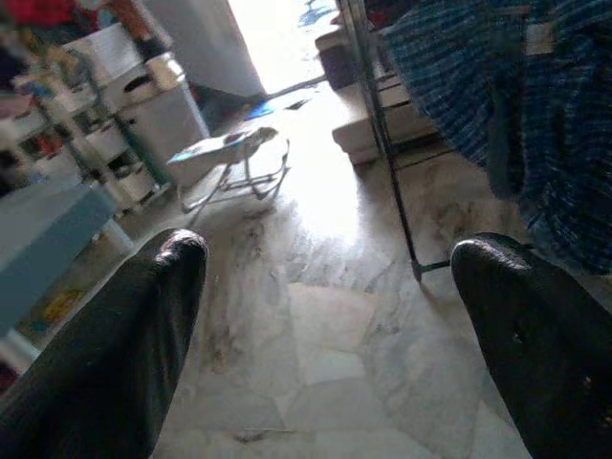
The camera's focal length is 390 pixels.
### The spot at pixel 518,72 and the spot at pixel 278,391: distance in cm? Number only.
86.5

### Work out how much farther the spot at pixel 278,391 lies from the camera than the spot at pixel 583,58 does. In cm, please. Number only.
59.2

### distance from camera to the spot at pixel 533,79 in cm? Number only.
43.6

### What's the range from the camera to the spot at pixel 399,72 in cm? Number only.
56.7

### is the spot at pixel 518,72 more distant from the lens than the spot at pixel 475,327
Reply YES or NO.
YES

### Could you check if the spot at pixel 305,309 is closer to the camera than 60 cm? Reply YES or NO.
NO

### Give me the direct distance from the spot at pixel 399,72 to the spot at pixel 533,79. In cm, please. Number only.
18.9

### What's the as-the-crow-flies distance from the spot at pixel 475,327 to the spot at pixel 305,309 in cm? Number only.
111.2

